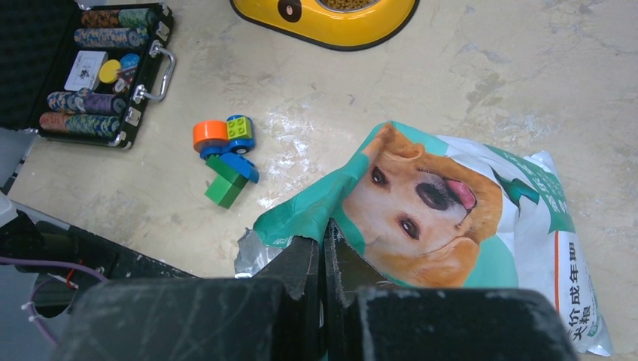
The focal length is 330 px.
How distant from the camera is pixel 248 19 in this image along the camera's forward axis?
61.4cm

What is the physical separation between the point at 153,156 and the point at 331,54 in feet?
1.185

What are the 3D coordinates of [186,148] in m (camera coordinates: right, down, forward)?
(-0.242, -0.064, 0.570)

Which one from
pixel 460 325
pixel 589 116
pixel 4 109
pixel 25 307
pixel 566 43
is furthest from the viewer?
pixel 4 109

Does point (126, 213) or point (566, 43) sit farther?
point (126, 213)

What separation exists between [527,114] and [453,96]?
0.101 meters

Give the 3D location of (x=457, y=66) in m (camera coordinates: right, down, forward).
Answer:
(0.200, -0.179, 0.489)

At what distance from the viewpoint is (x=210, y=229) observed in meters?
0.518

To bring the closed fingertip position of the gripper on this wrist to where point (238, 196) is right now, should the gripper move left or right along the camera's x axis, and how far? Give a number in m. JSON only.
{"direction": "left", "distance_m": 0.136}

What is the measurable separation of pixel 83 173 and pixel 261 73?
0.390 meters

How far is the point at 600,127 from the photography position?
0.420 metres

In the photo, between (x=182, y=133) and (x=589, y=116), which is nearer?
(x=589, y=116)

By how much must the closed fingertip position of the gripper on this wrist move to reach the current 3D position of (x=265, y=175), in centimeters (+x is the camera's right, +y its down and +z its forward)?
(-9.2, -4.1, 37.1)

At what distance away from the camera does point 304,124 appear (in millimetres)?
526

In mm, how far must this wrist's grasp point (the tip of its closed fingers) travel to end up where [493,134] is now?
395

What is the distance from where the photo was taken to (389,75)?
1.682 feet

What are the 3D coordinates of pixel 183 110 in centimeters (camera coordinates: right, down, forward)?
(-25.8, -13.7, 59.4)

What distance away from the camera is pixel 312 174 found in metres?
0.500

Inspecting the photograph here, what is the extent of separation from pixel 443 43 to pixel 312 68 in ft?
0.694

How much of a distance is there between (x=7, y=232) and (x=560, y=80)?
78.5 cm

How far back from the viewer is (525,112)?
0.448 metres

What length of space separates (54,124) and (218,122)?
0.353m

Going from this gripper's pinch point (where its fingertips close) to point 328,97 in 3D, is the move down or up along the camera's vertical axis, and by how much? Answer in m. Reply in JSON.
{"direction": "up", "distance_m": 0.168}

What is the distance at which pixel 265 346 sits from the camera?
0.108 feet

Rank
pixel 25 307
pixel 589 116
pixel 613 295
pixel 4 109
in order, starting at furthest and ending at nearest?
pixel 4 109 → pixel 25 307 → pixel 589 116 → pixel 613 295

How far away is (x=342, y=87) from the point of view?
527 mm

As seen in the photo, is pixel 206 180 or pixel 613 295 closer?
pixel 613 295
